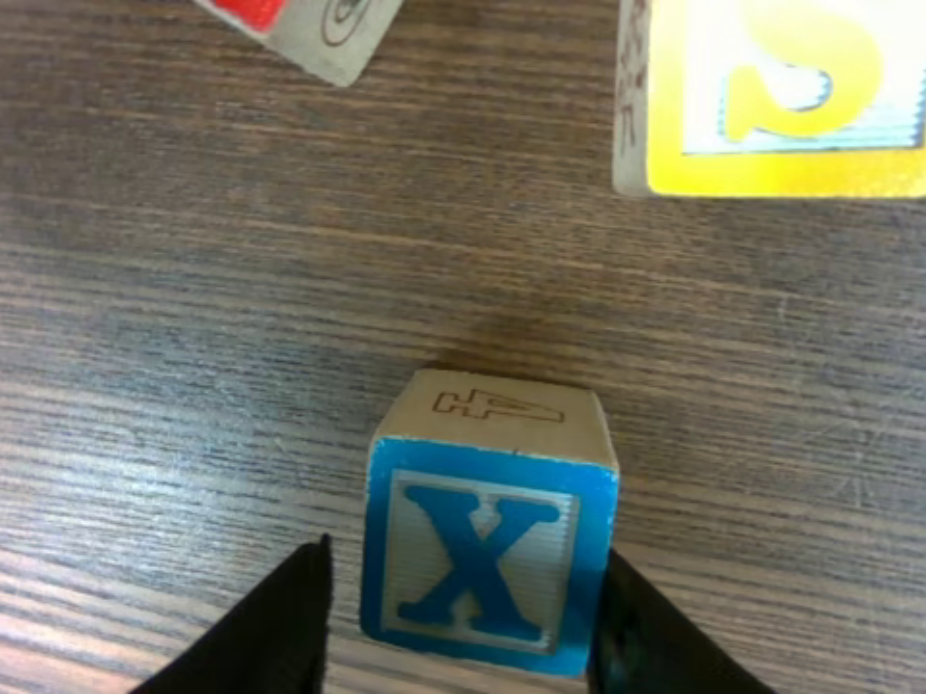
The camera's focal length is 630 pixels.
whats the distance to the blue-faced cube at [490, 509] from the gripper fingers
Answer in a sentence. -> The distance separating the blue-faced cube at [490, 509] from the fingertips is 0.022m.
